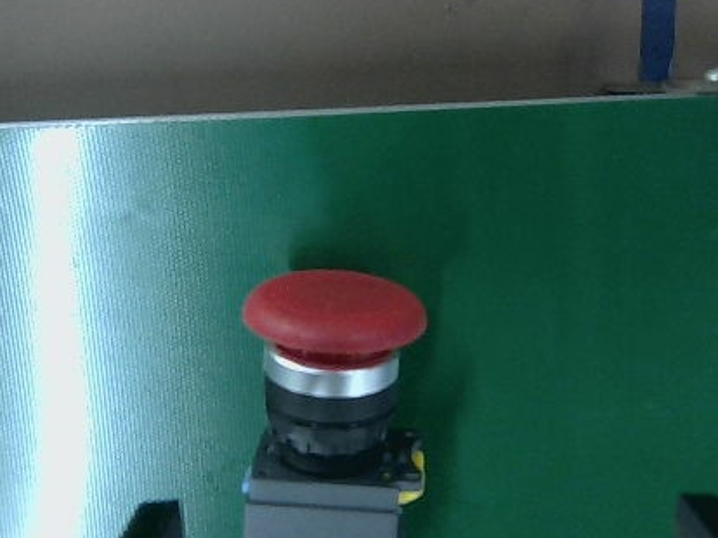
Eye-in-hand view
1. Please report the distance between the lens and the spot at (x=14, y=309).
It's 197 mm away.
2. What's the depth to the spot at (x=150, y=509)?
The spot at (x=150, y=509) sits about 143 mm away.
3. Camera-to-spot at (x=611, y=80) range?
Maybe 247 mm.
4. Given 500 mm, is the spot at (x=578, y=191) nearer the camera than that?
yes
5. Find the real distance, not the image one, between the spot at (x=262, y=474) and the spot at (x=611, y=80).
158 mm
